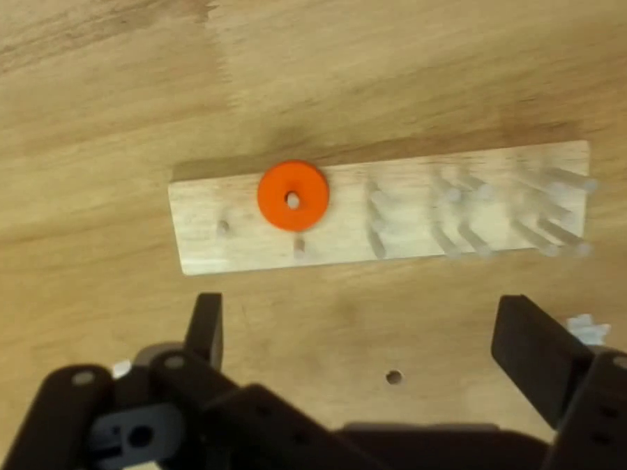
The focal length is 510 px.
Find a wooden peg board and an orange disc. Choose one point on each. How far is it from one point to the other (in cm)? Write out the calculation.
Wooden peg board: at (201, 253), depth ≈ 28.9 cm
Orange disc: at (305, 218), depth ≈ 26.4 cm
Difference across the image ≈ 5.9 cm
Depth difference = 28.9 − 26.4 = 2.5 cm
Total distance = √(difference across the image² + depth difference²) = √(5.9² + 2.5²) = 6.4 cm
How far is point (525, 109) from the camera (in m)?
0.262
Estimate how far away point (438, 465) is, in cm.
8.7
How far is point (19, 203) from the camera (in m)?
0.298
